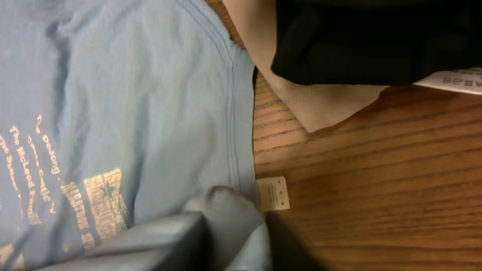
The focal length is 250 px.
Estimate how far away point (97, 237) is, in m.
0.239
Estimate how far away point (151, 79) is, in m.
0.230
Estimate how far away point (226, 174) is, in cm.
20.8
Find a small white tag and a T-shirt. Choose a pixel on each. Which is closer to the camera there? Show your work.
Small white tag: pixel (272, 185), depth ≈ 19.8 cm
T-shirt: pixel (126, 71), depth ≈ 23.8 cm
Depths: 19.8 < 23.8
Closer: small white tag
